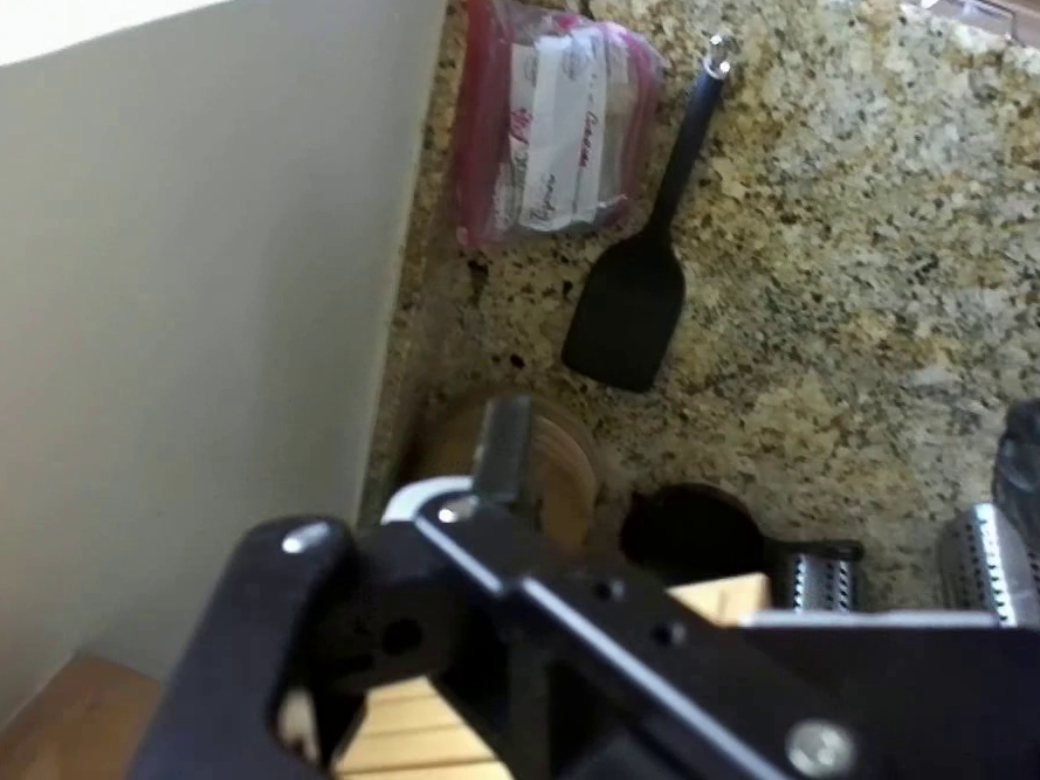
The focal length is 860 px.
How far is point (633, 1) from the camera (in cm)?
70.0
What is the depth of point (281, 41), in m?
0.439
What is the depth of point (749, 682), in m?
0.076
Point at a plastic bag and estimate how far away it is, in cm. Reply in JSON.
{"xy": [559, 118], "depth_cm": 68.4}
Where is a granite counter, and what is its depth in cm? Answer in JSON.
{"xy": [910, 232], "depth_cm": 74.0}
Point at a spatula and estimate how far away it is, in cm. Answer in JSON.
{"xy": [629, 301], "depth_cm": 83.2}
